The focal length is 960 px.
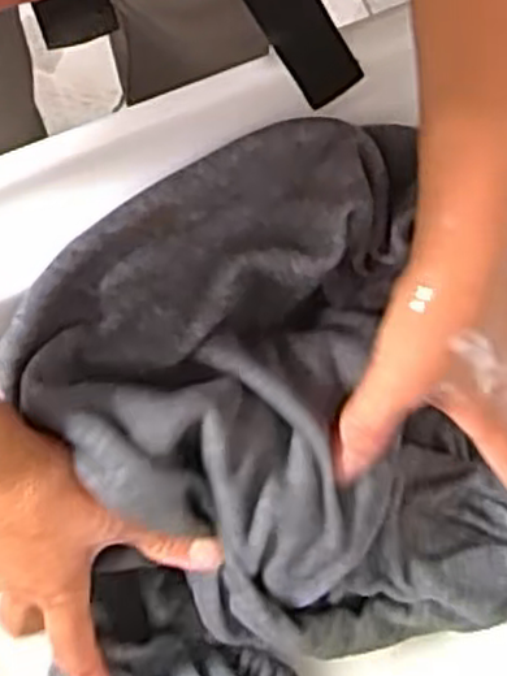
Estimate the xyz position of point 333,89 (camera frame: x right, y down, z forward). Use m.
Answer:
(0.041, -0.128, 0.481)

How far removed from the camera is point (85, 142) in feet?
1.549

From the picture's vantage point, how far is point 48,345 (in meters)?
0.475

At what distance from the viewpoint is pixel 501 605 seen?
542mm

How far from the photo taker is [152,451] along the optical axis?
0.430 metres

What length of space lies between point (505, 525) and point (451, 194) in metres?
0.210

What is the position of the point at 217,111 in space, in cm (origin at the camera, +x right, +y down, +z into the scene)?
(-1.8, -11.5, 47.8)

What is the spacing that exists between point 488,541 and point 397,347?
0.497 ft

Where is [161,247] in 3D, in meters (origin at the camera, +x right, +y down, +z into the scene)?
(-0.046, -0.046, 0.483)

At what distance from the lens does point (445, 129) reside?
38.5cm

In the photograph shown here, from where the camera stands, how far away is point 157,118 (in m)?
0.476

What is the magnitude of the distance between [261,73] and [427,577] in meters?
0.269

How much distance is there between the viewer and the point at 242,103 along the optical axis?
0.476 metres

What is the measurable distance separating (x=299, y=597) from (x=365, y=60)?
0.266m

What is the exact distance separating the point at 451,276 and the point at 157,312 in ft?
0.493

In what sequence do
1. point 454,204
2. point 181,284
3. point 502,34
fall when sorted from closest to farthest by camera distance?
point 502,34 → point 454,204 → point 181,284

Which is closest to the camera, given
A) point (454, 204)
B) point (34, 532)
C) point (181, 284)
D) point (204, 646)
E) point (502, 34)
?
point (502, 34)

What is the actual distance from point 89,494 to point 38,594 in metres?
0.072

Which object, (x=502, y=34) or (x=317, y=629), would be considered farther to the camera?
(x=317, y=629)

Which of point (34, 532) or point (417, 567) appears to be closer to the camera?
point (34, 532)

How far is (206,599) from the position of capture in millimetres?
509

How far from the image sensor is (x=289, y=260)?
0.469 meters
